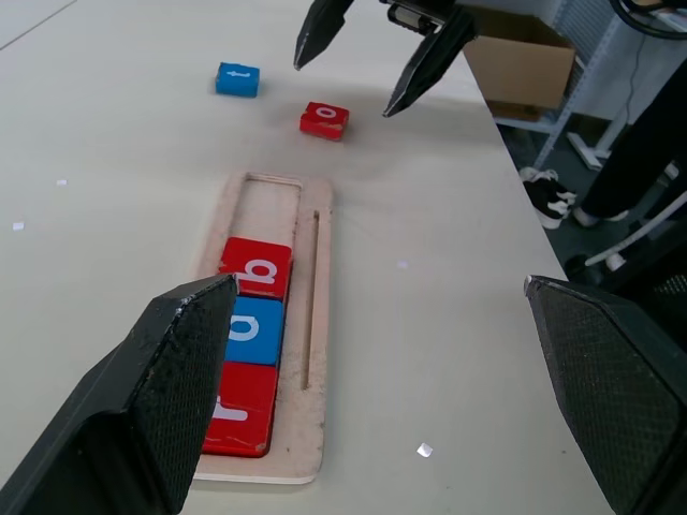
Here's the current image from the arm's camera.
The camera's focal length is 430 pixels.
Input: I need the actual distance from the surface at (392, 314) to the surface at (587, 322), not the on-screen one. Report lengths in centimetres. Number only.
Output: 12.3
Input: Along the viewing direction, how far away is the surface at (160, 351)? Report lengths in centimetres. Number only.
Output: 6.6
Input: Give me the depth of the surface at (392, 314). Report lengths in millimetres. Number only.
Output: 199
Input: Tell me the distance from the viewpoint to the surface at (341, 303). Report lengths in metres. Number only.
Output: 0.199
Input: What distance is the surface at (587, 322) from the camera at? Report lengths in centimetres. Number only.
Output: 7.9
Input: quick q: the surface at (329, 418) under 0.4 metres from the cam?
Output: Yes
